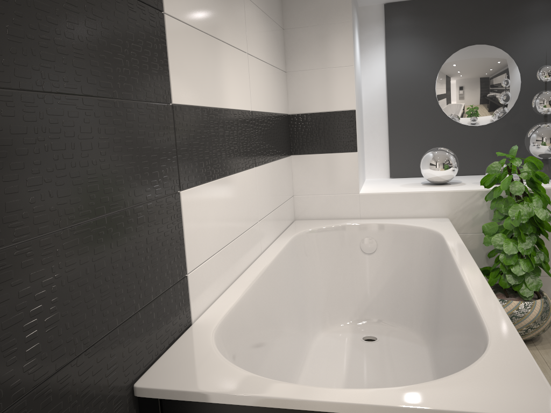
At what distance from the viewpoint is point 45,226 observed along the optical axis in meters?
0.95

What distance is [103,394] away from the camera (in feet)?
3.65

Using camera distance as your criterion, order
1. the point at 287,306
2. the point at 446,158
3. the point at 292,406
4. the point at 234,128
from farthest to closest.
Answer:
1. the point at 446,158
2. the point at 287,306
3. the point at 234,128
4. the point at 292,406

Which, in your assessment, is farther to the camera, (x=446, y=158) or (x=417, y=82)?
(x=417, y=82)

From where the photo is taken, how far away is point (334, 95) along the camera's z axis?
3150 mm

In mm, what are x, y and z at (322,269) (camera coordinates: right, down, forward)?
(295, 500, 3023)

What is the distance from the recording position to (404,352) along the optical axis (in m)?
2.64

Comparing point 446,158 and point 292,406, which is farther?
point 446,158

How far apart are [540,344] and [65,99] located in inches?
110

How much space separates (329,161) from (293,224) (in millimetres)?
491

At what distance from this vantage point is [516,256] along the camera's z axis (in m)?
2.65

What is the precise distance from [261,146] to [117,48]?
1.37 meters

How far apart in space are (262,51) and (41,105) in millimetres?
1813

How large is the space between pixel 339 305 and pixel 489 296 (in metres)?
1.47

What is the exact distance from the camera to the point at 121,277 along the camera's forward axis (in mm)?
1204

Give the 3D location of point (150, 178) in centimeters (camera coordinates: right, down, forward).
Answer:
(-36, -3, 136)

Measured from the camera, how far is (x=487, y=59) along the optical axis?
3621mm

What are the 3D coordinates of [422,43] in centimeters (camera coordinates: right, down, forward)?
(116, -116, 374)

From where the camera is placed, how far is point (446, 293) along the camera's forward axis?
7.48 ft

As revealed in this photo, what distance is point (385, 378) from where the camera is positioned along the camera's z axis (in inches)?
93.8

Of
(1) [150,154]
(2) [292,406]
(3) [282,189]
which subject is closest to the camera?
(2) [292,406]

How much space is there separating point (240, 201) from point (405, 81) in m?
2.24

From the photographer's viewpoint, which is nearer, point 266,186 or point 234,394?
point 234,394
